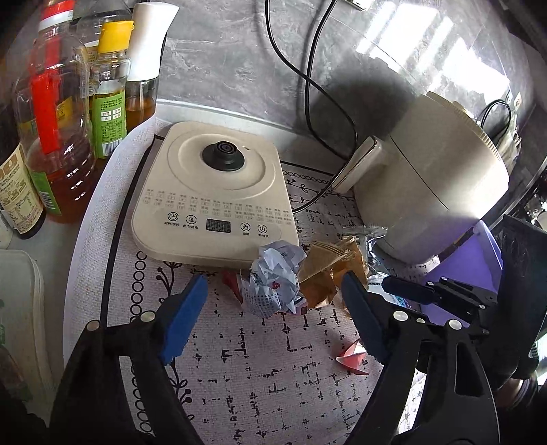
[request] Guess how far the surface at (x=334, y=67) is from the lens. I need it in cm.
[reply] 25.6 cm
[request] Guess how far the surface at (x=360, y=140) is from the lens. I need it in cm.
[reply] 37.5 cm
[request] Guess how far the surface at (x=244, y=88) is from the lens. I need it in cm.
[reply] 27.4 cm
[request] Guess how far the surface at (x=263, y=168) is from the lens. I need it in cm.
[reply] 27.8 cm
